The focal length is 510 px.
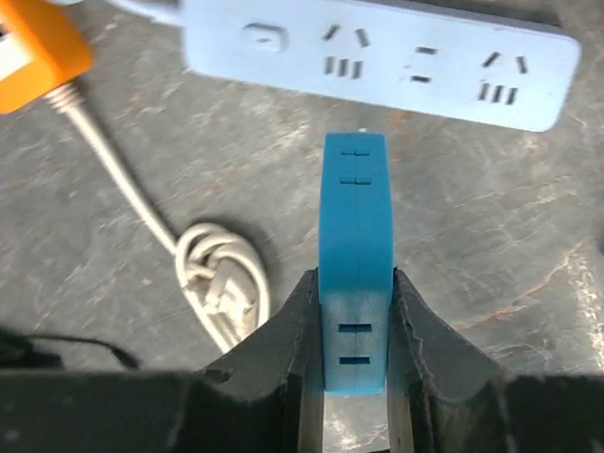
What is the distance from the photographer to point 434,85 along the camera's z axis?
0.220m

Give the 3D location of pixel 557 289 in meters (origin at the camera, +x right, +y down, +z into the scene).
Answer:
(0.159, 0.039, 0.298)

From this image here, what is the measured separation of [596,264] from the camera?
283 millimetres

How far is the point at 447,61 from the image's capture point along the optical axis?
213mm

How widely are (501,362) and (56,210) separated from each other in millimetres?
313

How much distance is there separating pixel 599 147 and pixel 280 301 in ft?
0.715

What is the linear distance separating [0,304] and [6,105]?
7.82 inches

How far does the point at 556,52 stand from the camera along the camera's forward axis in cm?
20.1

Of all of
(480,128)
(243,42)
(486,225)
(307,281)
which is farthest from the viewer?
(486,225)

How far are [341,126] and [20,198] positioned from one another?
217mm

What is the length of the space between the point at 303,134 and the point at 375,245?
176 mm

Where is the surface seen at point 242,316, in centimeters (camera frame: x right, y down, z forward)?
(-3.5, 5.5, 31.8)

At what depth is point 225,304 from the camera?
1.021 feet

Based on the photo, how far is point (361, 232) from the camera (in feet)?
0.368

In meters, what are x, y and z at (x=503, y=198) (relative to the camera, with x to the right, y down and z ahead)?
(0.113, -0.016, 0.273)

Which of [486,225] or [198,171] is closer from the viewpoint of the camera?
[486,225]

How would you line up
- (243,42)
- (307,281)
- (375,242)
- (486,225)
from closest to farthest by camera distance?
(375,242) < (307,281) < (243,42) < (486,225)

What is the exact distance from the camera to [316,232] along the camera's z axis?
12.30 inches

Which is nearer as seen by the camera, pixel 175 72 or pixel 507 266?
pixel 175 72

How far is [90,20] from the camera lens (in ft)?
0.881

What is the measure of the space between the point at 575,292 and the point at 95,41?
1.011 feet

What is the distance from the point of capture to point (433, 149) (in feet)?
0.873
